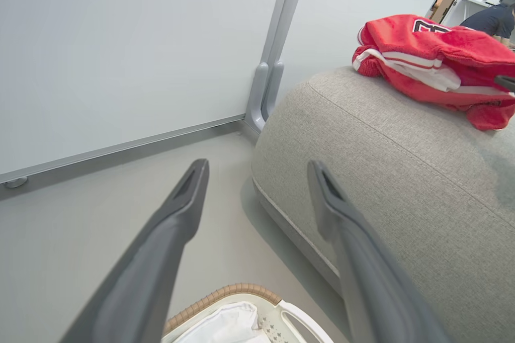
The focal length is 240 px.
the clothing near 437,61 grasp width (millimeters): 111
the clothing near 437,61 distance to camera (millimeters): 303
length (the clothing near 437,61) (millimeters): 236
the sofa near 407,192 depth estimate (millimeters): 296
